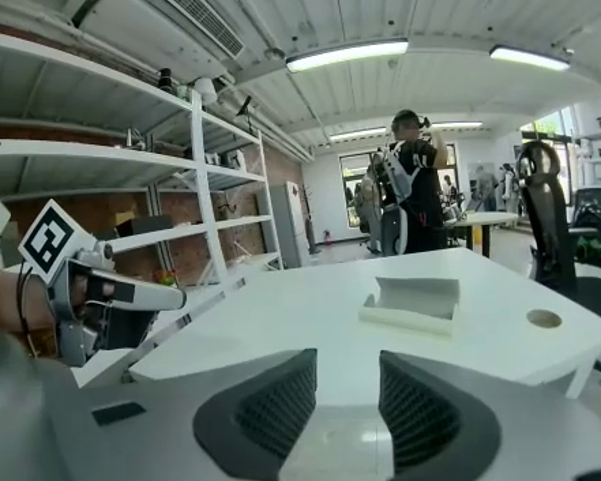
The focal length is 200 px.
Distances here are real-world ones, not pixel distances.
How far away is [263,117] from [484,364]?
3560 millimetres

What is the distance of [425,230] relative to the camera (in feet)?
4.237

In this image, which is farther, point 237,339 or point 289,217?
point 289,217

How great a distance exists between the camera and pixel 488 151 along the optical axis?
140.68 inches

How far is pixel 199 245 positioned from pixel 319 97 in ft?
9.374

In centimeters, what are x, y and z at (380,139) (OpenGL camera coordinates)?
(194.0, 261.5, -469.8)

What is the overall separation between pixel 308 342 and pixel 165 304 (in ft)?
0.692

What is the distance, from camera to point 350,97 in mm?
3024

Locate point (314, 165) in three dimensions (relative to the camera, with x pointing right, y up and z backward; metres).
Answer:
(0.317, 1.994, -5.356)

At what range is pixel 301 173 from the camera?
5.610 m

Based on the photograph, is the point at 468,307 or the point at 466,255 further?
the point at 466,255

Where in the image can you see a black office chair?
(564,236)

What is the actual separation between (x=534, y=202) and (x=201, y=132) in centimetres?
200.2

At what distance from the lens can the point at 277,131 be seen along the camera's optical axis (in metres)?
3.522

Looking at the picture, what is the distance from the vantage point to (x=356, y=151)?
4.941 metres

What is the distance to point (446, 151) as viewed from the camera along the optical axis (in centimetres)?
107.3

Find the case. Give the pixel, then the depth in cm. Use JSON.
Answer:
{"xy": [413, 301], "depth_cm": 32.1}

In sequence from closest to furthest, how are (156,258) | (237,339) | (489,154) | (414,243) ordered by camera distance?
1. (237,339)
2. (414,243)
3. (156,258)
4. (489,154)

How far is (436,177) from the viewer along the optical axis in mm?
1225
